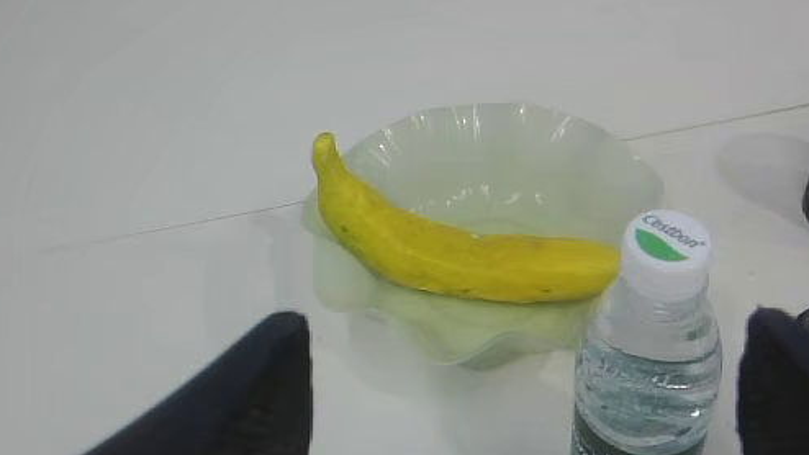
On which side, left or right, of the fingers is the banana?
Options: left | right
left
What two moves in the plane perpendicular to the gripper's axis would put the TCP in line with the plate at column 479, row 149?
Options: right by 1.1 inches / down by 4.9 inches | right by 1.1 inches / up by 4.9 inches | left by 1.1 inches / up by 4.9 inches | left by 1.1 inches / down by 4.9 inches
left by 1.1 inches / down by 4.9 inches
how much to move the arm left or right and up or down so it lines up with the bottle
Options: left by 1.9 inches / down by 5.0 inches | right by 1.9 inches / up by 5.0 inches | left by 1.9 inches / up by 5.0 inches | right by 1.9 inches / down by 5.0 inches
right by 1.9 inches / down by 5.0 inches
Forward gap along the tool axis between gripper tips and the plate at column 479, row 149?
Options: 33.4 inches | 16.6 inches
16.6 inches
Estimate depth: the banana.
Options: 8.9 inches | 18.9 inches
18.9 inches
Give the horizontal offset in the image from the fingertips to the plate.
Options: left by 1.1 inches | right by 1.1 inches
left by 1.1 inches
